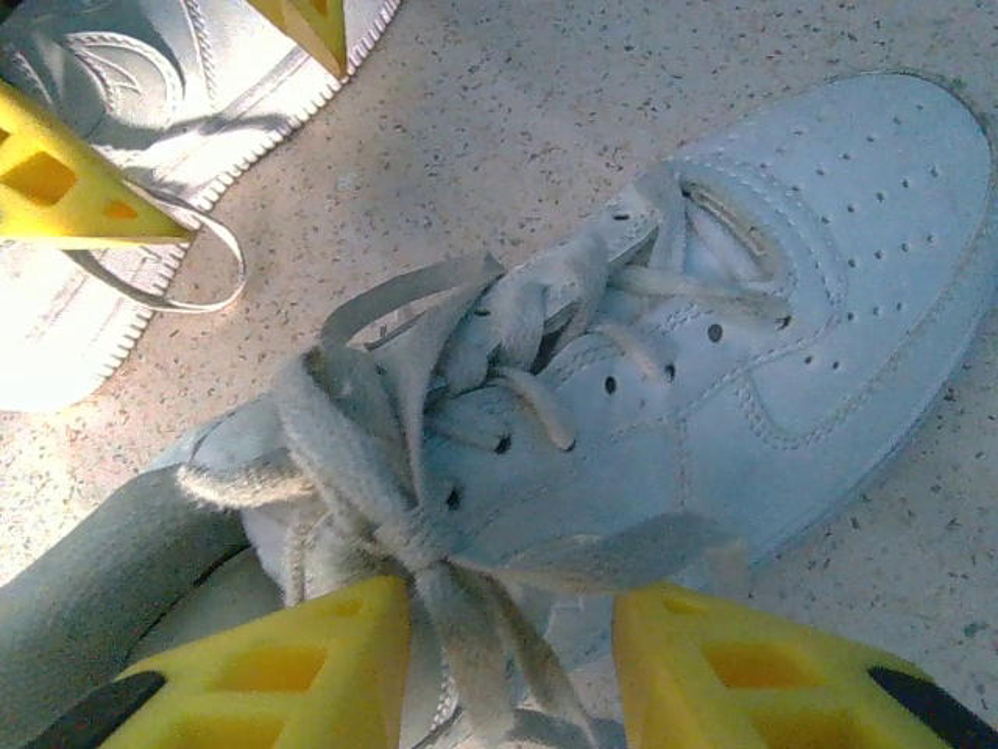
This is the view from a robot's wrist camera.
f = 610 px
Which of the shoe at x=635, y=404 and the knot is closer to the fingertips of the robot arm?
A) the shoe
B) the knot
B
